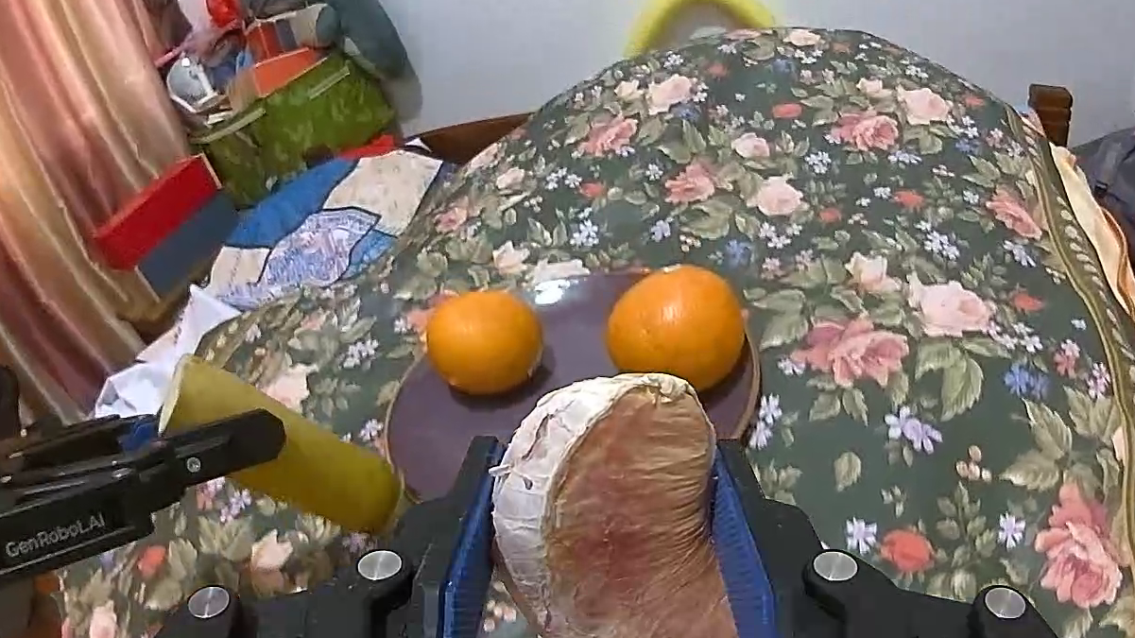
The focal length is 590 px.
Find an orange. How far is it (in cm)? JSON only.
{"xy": [678, 320], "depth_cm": 26.0}
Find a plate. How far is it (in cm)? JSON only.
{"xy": [431, 422], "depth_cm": 30.4}
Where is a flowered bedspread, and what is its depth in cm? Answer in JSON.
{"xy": [967, 410], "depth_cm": 23.9}
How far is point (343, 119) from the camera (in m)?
1.525
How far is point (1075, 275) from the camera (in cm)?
29.7
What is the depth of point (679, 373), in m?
0.260
